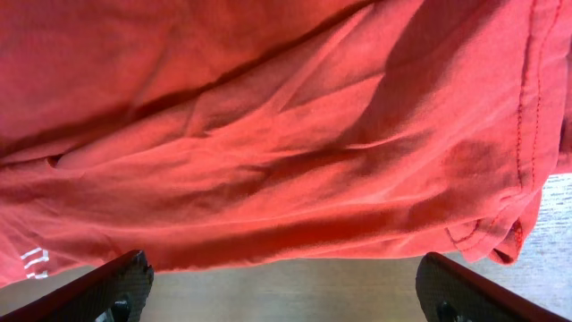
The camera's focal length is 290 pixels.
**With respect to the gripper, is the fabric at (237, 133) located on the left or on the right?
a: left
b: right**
a

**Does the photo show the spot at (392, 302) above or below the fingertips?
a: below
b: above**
a

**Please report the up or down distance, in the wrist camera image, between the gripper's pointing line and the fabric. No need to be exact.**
15 mm up.

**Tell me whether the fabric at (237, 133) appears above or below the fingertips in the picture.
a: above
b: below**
a

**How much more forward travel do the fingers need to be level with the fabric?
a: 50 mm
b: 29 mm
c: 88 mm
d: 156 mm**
c

